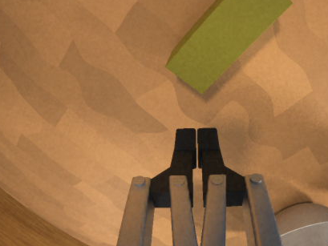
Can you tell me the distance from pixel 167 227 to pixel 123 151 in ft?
0.561

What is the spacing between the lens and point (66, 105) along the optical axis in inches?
8.49

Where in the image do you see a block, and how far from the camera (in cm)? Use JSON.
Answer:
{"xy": [228, 29], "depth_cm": 11.6}

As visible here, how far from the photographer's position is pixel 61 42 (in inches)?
6.92

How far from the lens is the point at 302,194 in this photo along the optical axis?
0.248 metres

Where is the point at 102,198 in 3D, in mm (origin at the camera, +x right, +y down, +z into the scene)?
(-92, 109, 307)

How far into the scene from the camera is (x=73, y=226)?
39.8 centimetres

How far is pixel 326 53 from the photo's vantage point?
14.1 centimetres

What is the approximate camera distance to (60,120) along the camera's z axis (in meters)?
0.229

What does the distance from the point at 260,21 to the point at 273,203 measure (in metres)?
0.250

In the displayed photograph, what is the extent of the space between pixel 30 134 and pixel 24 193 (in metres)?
0.187

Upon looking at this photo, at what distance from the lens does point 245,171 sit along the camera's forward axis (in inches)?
9.13

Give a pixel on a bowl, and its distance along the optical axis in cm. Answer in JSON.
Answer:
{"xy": [309, 235], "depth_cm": 27.4}

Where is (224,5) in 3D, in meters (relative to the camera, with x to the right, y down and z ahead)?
(0.032, -0.066, 0.108)

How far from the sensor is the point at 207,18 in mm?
115
